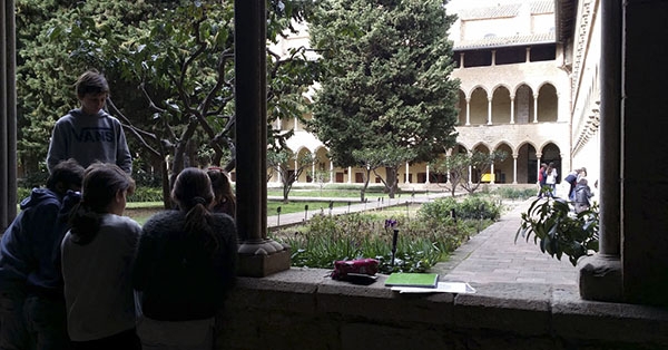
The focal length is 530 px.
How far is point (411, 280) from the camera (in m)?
2.445
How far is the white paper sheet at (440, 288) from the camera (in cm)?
231.6
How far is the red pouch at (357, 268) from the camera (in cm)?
261.1
